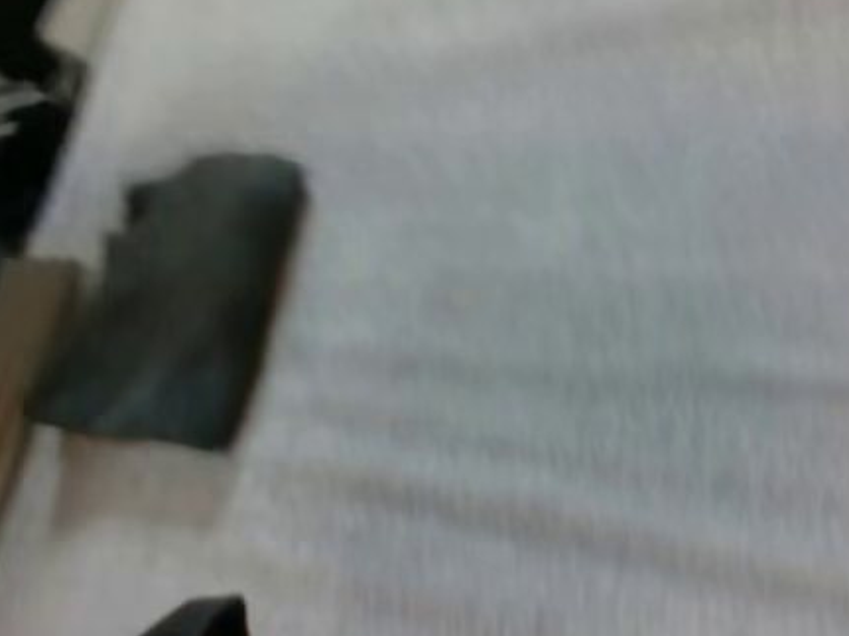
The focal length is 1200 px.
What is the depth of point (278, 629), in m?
0.53
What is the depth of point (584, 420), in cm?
48.2
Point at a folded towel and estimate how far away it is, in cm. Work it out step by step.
Pixel: (176, 298)
Edge pixels: (126, 439), (221, 155)
Size in the image = sqrt((221 - 126)^2 + (439 - 155)^2) = 299 px
Physical size ≈ 16.9 cm
Distance = focal length * physical size / size in the image = 1200 * 16.9 / 299 = 67.8 cm
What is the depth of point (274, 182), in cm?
64.5
